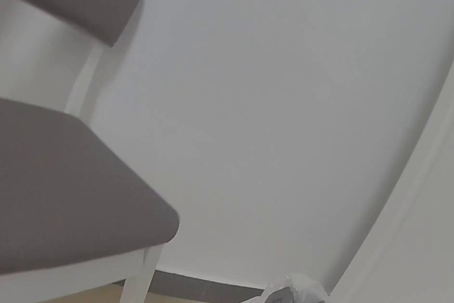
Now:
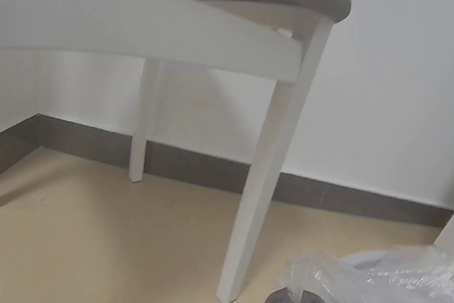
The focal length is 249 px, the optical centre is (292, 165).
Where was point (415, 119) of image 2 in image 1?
[290, 229]
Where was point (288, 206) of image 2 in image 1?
[173, 299]
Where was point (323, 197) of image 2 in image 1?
[205, 291]
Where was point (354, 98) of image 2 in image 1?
[233, 214]
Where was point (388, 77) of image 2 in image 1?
[265, 197]
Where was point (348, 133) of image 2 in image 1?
[227, 241]
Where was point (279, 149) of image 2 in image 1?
out of view
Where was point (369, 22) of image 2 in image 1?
[250, 151]
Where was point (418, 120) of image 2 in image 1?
[293, 230]
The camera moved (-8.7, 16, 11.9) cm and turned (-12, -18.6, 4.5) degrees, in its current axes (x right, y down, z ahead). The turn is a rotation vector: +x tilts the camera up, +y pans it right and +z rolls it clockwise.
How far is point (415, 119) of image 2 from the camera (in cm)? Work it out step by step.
Match in image 1: (290, 229)
Lens distortion: too large to triangulate
Depth by eye ≈ 65.8 cm
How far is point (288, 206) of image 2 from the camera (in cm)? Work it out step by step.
Match in image 1: (173, 299)
Lens distortion: too large to triangulate
Depth by eye ≈ 68.2 cm
